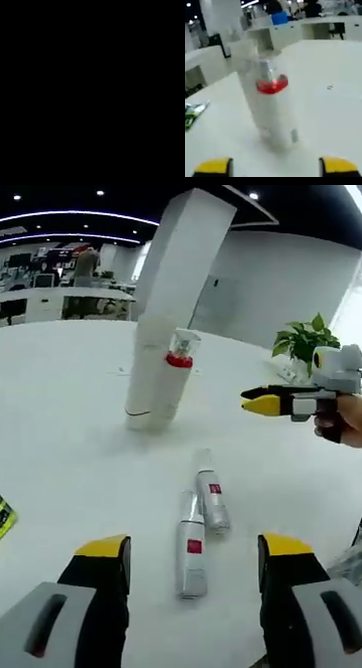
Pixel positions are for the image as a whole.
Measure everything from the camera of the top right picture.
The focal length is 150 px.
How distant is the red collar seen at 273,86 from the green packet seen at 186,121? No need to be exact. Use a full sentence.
A string stretched from the green packet seen at 186,121 to the red collar seen at 273,86 would measure 358 mm.
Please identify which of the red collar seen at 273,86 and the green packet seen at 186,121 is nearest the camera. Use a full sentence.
Between the red collar seen at 273,86 and the green packet seen at 186,121, the one closer to the camera is the red collar.
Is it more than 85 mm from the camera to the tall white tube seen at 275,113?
yes
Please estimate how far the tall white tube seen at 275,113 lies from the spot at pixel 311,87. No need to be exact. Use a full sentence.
Between the tall white tube seen at 275,113 and the spot at pixel 311,87, the distance is 241 mm.
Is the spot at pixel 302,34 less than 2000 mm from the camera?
no
